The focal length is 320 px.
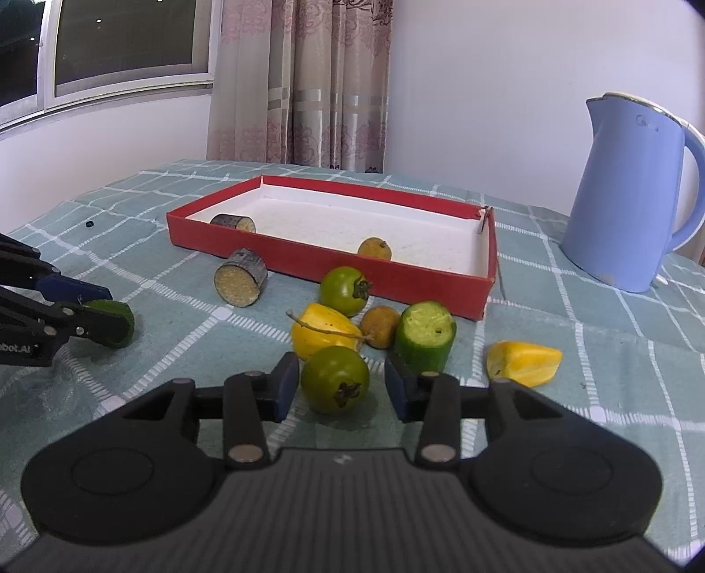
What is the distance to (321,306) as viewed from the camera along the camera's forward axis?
0.21m

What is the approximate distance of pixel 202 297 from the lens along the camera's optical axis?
24.4 centimetres

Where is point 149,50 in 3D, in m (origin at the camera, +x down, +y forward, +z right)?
(-0.717, 0.711, -0.604)

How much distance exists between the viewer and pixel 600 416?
0.479 feet

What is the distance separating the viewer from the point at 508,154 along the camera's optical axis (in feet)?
3.31

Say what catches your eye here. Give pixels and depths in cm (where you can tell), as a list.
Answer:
- yellow wedge (524,363): 16.2 cm
- green tomato (334,378): 14.6 cm
- brown round fruit (380,326): 19.5 cm
- yellow pear (311,343)

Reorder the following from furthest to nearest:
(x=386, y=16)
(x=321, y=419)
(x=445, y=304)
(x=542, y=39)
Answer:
(x=386, y=16)
(x=542, y=39)
(x=445, y=304)
(x=321, y=419)

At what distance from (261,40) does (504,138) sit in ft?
2.86

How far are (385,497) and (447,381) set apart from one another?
5.2 cm

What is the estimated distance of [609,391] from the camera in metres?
0.16

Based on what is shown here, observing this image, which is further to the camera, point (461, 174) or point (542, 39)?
point (461, 174)

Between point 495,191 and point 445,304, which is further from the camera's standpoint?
point 495,191

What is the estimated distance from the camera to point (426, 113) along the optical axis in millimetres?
1134

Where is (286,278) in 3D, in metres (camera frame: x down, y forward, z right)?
(0.000, 0.275, -0.046)

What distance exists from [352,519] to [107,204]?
596 mm

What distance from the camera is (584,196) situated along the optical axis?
31.9 cm

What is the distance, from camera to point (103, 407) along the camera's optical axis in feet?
0.46

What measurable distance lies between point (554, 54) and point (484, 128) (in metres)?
0.41
